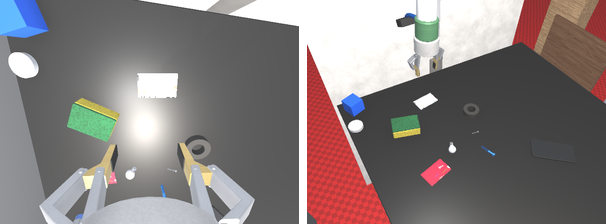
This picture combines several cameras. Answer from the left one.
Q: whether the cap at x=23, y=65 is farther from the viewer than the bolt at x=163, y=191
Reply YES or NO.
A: NO
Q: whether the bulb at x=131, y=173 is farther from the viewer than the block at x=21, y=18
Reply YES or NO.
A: YES
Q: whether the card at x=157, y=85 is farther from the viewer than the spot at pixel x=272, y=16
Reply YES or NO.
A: NO
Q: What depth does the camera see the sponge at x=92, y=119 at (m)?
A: 0.30 m
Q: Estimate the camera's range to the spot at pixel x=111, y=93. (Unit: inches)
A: 12 in
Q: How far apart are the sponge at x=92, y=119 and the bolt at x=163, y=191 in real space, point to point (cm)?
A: 30 cm
